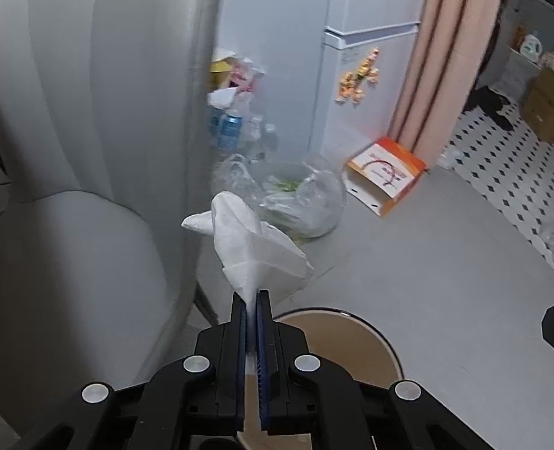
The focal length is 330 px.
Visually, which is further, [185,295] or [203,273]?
[203,273]

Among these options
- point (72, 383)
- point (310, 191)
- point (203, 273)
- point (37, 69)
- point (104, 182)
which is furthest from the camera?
point (203, 273)

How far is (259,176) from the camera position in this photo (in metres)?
0.89

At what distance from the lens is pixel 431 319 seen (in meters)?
0.88

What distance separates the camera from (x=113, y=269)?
0.43 meters

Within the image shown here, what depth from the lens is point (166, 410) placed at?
60 mm

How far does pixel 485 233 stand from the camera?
1.10m

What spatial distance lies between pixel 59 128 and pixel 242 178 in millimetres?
488

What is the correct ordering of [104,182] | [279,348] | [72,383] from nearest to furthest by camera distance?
[279,348]
[72,383]
[104,182]

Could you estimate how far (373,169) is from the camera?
3.546 ft

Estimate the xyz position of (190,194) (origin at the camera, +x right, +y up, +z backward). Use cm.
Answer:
(-8.4, 2.9, -30.9)

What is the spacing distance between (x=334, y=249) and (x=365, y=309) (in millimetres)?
216

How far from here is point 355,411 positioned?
62 mm

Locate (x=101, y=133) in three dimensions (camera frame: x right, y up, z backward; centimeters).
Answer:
(-25.5, 13.5, -41.3)

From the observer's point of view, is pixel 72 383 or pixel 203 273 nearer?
pixel 72 383

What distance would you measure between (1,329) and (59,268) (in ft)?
0.47

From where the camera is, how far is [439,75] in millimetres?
918

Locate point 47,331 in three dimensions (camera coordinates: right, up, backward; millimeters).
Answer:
(-318, -154, -356)

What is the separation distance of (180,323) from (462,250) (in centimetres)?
102.0

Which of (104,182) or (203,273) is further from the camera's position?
(203,273)

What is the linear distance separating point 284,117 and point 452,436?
994 mm

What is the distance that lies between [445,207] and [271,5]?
0.95 meters

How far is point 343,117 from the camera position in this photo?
89.9 centimetres
